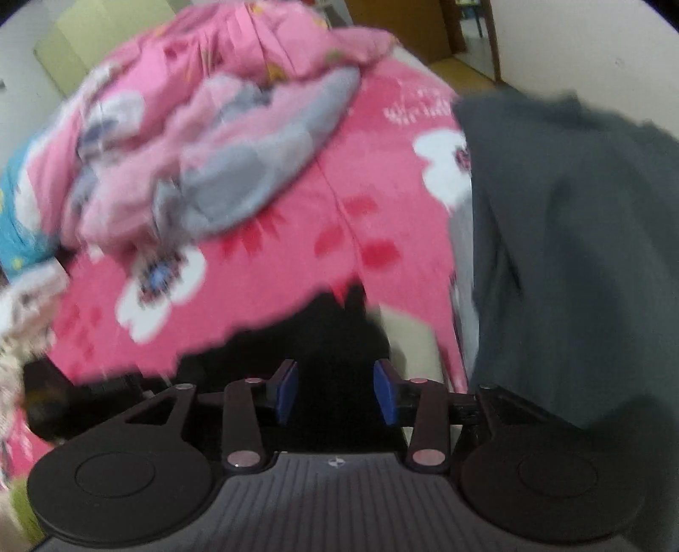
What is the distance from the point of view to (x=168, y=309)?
1.504ft

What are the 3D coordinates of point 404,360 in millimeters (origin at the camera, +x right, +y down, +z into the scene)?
(50, 51, 228)

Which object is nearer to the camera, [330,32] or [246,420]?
[246,420]

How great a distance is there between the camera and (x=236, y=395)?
8.5 centimetres

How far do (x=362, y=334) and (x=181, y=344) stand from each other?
11.56 inches

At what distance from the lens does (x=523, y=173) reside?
0.106 metres

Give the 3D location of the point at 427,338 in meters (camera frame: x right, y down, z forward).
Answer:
(0.072, 0.037, 0.244)

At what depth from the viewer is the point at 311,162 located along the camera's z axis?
0.521 meters

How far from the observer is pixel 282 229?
45.6 centimetres

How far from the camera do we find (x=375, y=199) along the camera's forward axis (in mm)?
421

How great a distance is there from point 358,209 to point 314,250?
8.3 cm

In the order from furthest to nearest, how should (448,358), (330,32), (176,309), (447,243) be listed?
(330,32), (176,309), (447,243), (448,358)

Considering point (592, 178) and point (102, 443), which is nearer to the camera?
point (102, 443)

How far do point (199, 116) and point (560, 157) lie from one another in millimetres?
736

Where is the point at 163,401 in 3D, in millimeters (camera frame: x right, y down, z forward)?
(-49, 31, 76)

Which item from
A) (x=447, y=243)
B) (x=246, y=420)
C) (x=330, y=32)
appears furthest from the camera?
(x=330, y=32)

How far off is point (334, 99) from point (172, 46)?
560 millimetres

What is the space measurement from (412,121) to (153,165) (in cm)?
45.9

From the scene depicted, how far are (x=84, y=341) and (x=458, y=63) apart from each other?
250.2 centimetres

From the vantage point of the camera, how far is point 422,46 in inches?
65.89

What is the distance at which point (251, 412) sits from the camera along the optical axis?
3.00 inches

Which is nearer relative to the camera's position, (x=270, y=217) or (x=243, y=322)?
(x=243, y=322)

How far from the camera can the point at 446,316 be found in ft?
0.979
